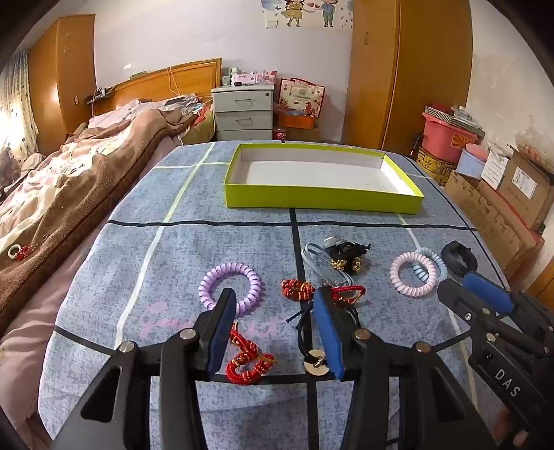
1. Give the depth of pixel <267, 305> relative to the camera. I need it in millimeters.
Approximately 167mm
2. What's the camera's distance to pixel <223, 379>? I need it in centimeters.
Approximately 12.0cm
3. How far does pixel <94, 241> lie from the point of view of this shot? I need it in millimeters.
Approximately 375mm
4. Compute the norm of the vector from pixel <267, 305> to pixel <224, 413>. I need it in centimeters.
Approximately 9.3cm
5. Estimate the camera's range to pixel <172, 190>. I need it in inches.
Approximately 11.3in
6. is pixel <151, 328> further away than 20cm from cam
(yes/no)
No
